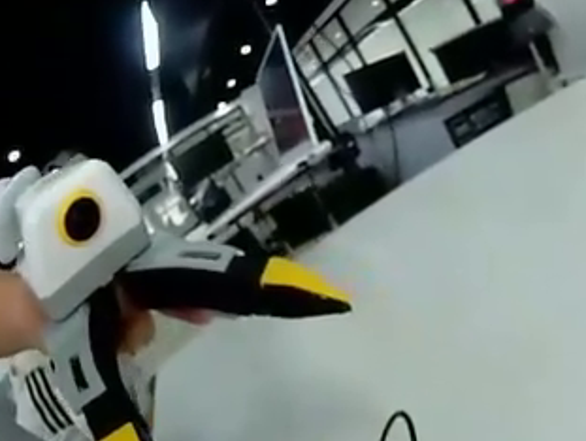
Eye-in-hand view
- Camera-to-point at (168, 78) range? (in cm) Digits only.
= 421
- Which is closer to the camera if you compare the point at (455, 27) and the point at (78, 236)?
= point at (78, 236)
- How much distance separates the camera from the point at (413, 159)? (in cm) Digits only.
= 219
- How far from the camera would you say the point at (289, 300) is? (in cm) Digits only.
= 20
